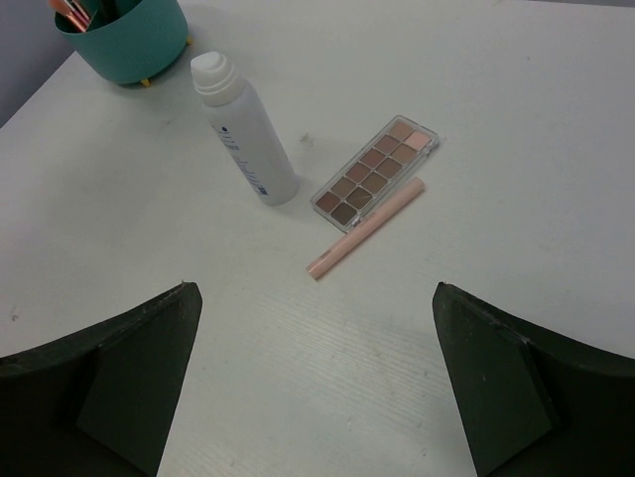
So that the arms' paths don't cross, which object should the right-hand arm in the image handle, the white cap at pixel column 219, row 83 or the pinkish-brown palette at pixel column 404, row 143?
=> The pinkish-brown palette.
Swinging the camera to the left, is the white cap at pixel column 219, row 83 lost from view earlier or later than the middle of the current shot?
=> Later.
If a flashlight at the pinkish-brown palette at pixel column 404, row 143 were aimed straight at the white bottle at pixel column 234, row 111, which way across the photo would its beam point, left or right?
=> Left.
